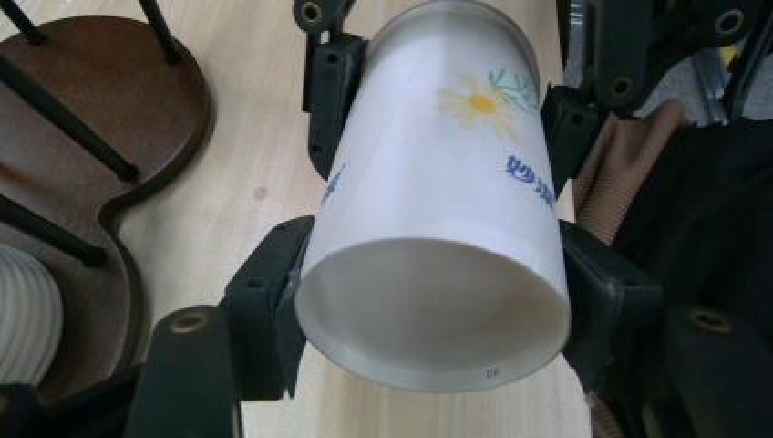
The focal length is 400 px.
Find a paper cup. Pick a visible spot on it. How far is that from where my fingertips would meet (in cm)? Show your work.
Where the fingertips would meet: at (420, 245), depth ≈ 11.4 cm
Paper cup: at (432, 300), depth ≈ 6.6 cm
Ahead = object depth - fingertip depth = 6.6 - 11.4 = -4.8 cm
Right of the fingertips ≈ -0.2 cm
Down from the fingertips ≈ 0.6 cm
Total distance = sqrt(ahead^2 + right^2 + down^2) = sqrt((-4.8)^2 + (-0.2)^2 + 0.6^2) = 4.8 cm
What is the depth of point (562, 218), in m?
0.191
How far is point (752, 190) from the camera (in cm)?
22.8
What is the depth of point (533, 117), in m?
0.082
